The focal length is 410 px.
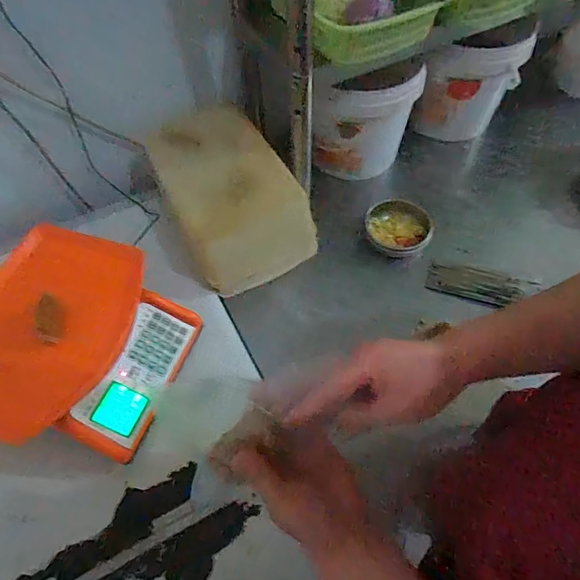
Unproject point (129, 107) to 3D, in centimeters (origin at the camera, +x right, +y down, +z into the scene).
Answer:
(-29.6, -33.5, 75.8)

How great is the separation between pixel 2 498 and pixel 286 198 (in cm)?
62.8

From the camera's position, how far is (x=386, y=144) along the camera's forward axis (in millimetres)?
825

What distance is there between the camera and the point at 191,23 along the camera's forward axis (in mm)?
674

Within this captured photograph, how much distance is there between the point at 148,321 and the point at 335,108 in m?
0.497

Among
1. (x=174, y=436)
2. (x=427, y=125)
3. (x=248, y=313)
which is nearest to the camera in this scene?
(x=174, y=436)

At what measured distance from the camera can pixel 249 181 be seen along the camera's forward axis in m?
0.748

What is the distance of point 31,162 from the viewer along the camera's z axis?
75.2 cm

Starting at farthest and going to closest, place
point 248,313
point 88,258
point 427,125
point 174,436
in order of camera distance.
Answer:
point 427,125 → point 248,313 → point 88,258 → point 174,436

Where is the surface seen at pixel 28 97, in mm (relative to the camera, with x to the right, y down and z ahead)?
(-432, -319, 681)

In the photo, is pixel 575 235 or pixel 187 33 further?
pixel 575 235

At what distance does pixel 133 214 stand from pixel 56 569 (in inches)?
24.30

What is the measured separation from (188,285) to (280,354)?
20.2 centimetres

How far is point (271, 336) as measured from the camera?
73.0 cm

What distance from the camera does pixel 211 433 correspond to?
62.0 centimetres

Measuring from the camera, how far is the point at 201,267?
2.414ft

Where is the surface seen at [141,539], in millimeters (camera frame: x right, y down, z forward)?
(-192, 323, 533)

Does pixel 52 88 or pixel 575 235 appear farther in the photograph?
pixel 575 235

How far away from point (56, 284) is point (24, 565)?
377 mm

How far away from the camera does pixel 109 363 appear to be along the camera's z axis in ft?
2.137

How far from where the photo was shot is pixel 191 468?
0.583 metres

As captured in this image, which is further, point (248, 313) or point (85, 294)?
point (248, 313)

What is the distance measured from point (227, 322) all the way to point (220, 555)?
345 millimetres
